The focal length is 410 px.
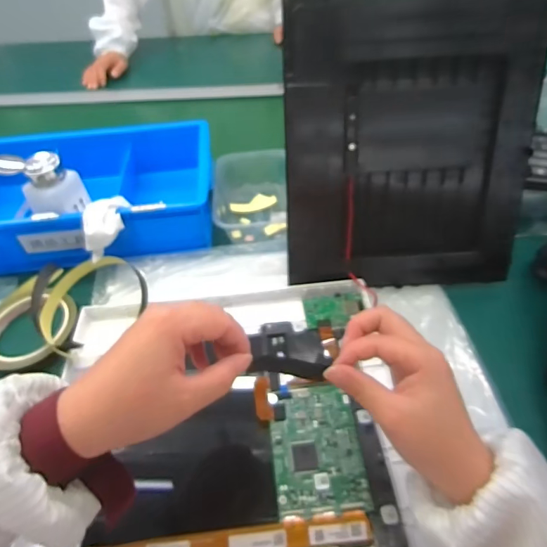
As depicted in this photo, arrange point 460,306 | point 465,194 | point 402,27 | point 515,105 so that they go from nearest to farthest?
1. point 402,27
2. point 515,105
3. point 465,194
4. point 460,306

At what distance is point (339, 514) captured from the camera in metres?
0.33

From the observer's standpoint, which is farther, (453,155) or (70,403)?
(453,155)

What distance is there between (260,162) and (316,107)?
0.842ft

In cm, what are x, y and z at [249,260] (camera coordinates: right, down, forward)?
(-2.9, -1.9, 48.3)

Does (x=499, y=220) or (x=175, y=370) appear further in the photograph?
(x=499, y=220)

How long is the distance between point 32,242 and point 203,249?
20.5 centimetres

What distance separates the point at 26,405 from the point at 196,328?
99mm

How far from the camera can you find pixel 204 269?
1.573 ft

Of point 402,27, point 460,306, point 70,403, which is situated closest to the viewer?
point 70,403

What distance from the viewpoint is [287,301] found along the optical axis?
0.45 metres

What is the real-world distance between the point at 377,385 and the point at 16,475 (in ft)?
0.65

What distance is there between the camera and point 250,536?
321 mm

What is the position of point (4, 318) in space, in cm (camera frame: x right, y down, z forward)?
(-30.5, 4.8, 46.6)

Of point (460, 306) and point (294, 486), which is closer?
point (294, 486)

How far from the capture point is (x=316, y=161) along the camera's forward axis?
38.4 centimetres

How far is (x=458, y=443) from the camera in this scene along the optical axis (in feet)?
0.86

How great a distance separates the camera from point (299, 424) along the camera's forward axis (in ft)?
1.20

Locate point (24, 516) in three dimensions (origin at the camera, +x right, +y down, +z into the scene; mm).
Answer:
(-112, 106, 198)

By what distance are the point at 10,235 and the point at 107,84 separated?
0.58 meters

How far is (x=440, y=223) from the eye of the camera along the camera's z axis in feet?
1.42

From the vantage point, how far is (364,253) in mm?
438

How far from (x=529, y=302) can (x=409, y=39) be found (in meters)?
0.30
